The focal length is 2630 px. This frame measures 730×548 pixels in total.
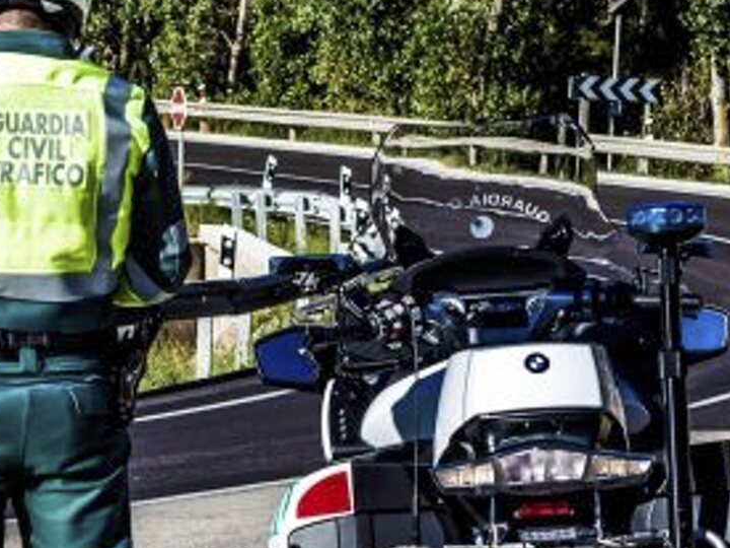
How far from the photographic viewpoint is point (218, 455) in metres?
14.5

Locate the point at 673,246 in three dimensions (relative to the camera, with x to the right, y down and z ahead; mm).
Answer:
(675, -60, 5797)

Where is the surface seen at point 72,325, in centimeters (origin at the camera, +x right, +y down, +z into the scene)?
(-64, 11, 572)

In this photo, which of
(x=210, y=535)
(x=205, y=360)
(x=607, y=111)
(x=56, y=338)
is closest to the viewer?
(x=56, y=338)

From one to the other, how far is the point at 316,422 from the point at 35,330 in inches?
401

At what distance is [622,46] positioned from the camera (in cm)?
5168

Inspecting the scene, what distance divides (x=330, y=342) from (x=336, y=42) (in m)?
48.4

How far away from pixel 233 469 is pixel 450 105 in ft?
120

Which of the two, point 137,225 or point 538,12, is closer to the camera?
point 137,225

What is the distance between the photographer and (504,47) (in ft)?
161

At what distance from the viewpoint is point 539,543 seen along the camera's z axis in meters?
5.42

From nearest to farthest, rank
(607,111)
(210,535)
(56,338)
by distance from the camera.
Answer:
(56,338)
(210,535)
(607,111)

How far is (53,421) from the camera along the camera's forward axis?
18.5 ft

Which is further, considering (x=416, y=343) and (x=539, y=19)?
(x=539, y=19)

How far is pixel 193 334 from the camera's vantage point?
23.0 m

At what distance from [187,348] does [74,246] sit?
16.3 meters

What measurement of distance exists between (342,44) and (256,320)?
1232 inches

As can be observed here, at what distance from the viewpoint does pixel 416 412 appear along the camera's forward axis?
5.81 meters

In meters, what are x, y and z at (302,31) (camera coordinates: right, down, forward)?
(-1.35, -5.22, 57.02)

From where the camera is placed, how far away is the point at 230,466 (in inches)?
549

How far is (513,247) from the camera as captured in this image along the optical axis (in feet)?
20.5

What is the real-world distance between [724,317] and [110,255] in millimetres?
1650

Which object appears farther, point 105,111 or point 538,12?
point 538,12
